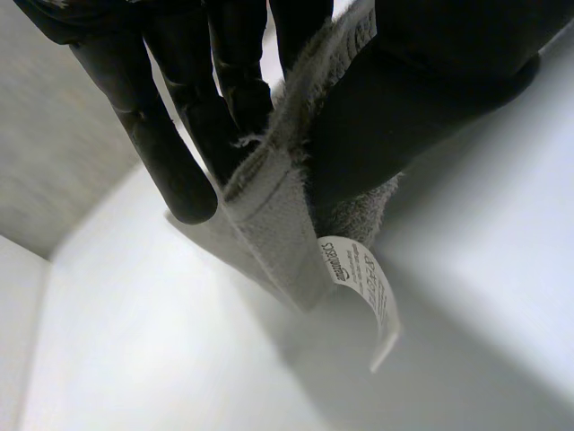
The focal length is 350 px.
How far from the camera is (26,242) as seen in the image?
0.620m

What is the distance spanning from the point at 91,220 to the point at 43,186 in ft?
0.313

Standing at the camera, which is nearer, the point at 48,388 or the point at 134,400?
the point at 134,400

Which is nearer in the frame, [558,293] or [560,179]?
[558,293]

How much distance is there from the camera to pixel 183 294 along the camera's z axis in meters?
0.381

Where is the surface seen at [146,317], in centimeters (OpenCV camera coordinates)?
(-15.7, 11.0, 39.0)

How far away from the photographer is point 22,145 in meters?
0.570

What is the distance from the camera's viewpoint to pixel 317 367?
257 mm

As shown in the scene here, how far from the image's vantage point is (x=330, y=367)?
0.828 feet

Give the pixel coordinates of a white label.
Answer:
(363, 291)

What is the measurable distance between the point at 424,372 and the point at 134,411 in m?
0.259

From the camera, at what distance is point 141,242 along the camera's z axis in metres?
0.494

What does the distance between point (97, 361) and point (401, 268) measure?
0.339 metres

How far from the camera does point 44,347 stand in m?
0.446

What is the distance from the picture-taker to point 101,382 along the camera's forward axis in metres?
0.361

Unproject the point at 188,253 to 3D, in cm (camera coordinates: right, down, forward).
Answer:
(-11.9, 4.2, 42.4)

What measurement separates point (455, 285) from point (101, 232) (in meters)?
0.539

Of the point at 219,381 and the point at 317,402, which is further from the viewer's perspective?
the point at 219,381
